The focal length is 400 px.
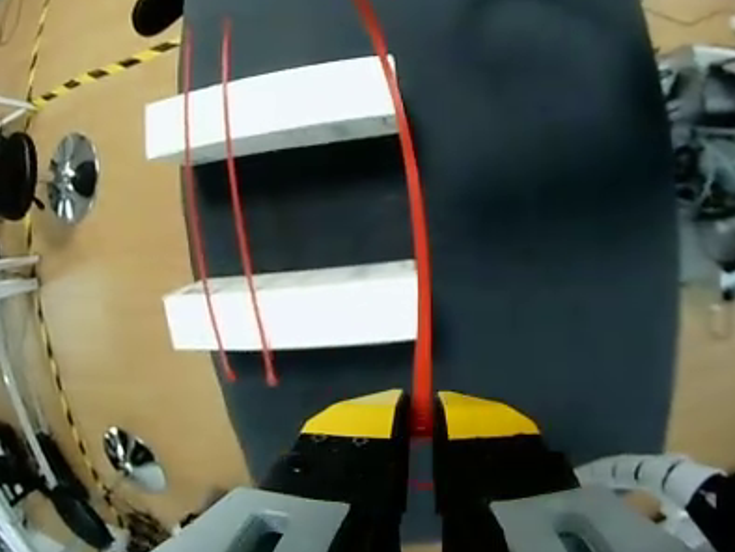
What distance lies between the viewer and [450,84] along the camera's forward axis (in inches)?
17.28

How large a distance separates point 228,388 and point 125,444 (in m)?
1.554

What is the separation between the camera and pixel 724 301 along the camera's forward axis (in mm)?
1171

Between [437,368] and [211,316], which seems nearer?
[211,316]

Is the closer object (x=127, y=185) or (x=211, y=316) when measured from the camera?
(x=211, y=316)

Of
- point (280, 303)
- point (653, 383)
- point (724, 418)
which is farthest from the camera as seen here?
point (724, 418)

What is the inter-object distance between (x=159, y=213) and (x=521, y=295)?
1.299m

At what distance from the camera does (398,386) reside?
0.513 metres

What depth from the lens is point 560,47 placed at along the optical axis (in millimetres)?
415

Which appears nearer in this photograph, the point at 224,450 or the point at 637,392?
the point at 637,392

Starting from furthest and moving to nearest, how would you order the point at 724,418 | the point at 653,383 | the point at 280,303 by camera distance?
the point at 724,418
the point at 653,383
the point at 280,303

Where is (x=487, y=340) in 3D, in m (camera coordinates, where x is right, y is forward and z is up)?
(0.154, 0.494, -0.086)

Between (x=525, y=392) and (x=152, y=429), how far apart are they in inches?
65.04

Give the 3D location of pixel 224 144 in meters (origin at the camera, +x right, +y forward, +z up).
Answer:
(-0.153, 0.380, 0.132)

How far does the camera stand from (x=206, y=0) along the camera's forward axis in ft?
1.439

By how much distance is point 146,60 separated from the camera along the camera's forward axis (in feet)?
3.988

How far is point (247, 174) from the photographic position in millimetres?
477

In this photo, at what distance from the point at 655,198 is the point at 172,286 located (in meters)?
1.460

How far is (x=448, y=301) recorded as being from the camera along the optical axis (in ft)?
1.600

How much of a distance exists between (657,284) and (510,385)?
0.262 m

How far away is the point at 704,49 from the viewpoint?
2.371ft

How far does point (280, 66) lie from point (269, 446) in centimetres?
53.1

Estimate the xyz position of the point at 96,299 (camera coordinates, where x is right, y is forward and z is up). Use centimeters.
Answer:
(-117.3, 140.9, -14.0)
